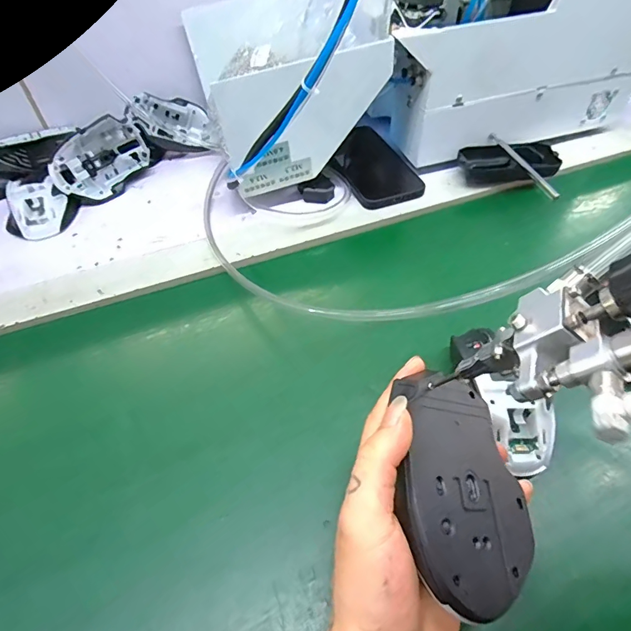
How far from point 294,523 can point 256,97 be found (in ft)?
1.174

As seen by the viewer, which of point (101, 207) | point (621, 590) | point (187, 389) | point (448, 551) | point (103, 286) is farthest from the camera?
point (101, 207)

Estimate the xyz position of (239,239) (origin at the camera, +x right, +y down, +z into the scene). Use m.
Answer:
(-0.082, -0.082, 0.461)

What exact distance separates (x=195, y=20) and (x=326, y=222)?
0.295m

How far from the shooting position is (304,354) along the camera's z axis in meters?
0.383

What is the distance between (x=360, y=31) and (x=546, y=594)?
477 millimetres

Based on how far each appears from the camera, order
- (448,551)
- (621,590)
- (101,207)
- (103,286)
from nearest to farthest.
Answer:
1. (448,551)
2. (621,590)
3. (103,286)
4. (101,207)

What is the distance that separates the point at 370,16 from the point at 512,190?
9.69 inches

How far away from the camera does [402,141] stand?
1.755 ft

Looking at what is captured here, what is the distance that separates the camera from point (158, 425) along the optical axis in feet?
1.135

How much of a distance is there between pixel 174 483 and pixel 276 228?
0.277 metres

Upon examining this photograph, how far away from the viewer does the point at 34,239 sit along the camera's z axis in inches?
18.59

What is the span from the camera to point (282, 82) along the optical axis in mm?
386

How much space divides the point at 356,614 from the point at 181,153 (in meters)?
0.556

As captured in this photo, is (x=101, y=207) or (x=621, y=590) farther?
(x=101, y=207)

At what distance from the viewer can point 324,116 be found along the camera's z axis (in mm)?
436

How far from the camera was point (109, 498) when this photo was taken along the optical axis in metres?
0.312

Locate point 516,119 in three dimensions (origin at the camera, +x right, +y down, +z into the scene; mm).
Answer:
(241, -235, 514)

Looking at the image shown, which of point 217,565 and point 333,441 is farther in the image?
point 333,441

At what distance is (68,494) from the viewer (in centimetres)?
31.7

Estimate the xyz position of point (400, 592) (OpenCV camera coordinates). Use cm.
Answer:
(3.7, 11.9, 18.4)

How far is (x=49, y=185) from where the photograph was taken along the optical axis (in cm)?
48.2
